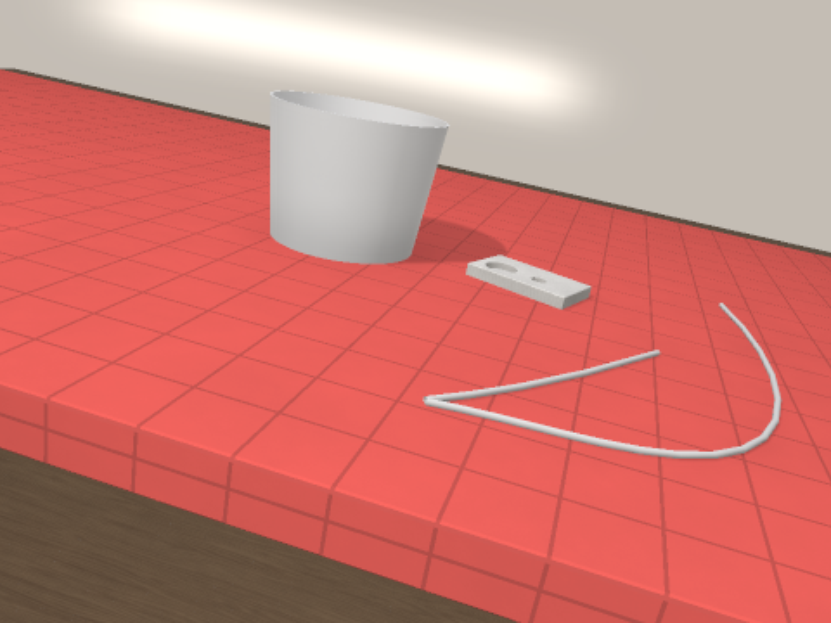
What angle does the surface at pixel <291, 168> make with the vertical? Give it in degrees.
6°.
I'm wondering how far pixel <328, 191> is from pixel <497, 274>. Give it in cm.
13 cm.
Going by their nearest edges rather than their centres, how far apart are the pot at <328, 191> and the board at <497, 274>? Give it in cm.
4 cm.
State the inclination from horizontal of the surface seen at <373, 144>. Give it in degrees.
84°.
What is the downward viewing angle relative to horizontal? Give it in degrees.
20°.
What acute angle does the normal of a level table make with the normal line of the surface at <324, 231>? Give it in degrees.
84°.
